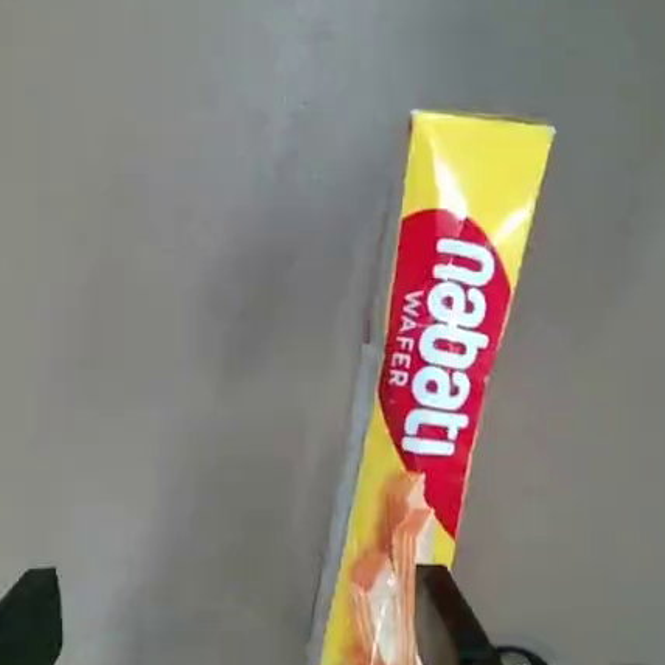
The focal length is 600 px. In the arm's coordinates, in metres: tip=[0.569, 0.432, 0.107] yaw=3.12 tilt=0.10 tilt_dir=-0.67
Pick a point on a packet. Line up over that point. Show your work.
Packet: pixel (476, 167)
Going straight down, the gripper lands at: (273, 478)
Offset right in the image ≈ 0.059 m
Offset up in the image ≈ 0.101 m
Image right, in the arm's axes = (cos(yaw), sin(yaw)) = (cos(3.12), sin(3.12)) = (-1.000, 0.022)
Image up, in the arm's axes = (-sin(yaw), cos(yaw)) = (-0.022, -1.000)
Move = offset right · image right + offset up · image up = 0.059 · (-1.000, 0.022) + 0.101 · (-0.022, -1.000) = (-0.061, -0.100) m
New position = tip + move = (0.569, 0.432) + (-0.061, -0.100) = (0.508, 0.332) m
Distance to move = √((-0.061)² + (-0.100)²) = 0.117 m
Lined up already (within 0.02 m)? 0.117 ≥ 0.02, so no
